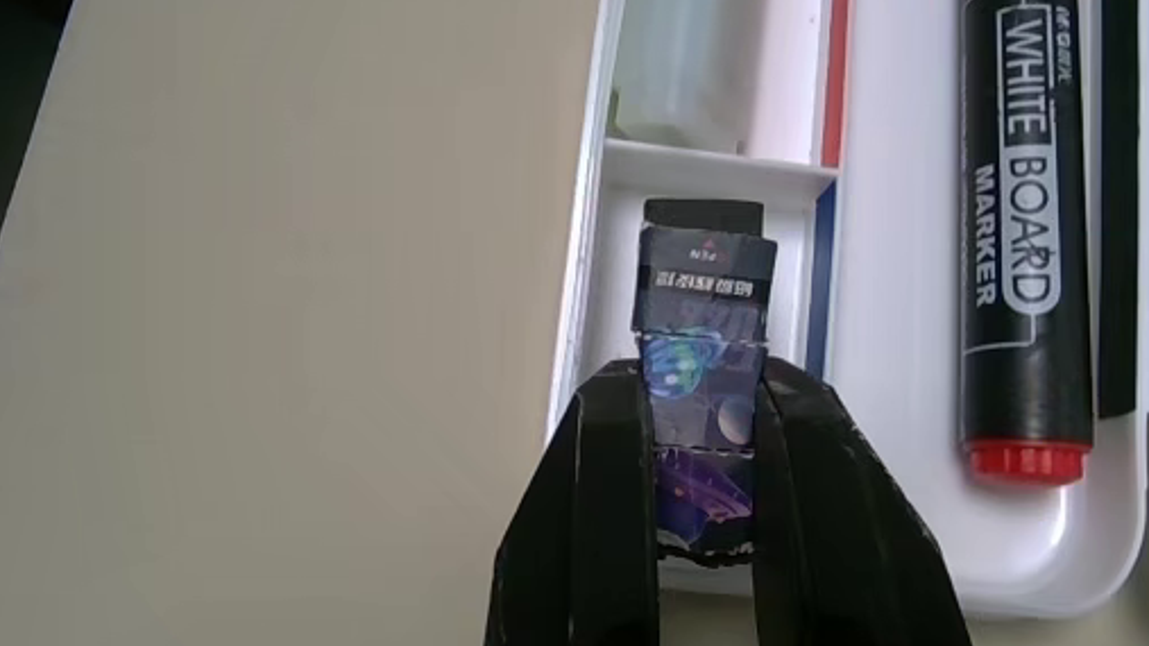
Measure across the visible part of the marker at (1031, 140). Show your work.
True size: about 1.7 cm
Endpoints: (964, 140), (1082, 140)
Size in pixels = 1082 - 964 = 118 px
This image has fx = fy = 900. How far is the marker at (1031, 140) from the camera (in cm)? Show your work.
Distance = focal length * true size / size in pixels = 900 * 1.7 / 118 = 13.0 cm
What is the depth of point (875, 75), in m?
0.148
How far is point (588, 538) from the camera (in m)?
0.084
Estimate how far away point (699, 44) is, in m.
0.132
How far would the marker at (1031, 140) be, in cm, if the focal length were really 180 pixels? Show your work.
Distance = focal length * true size / size in pixels = 180 * 1.7 / 118 = 2.6 cm
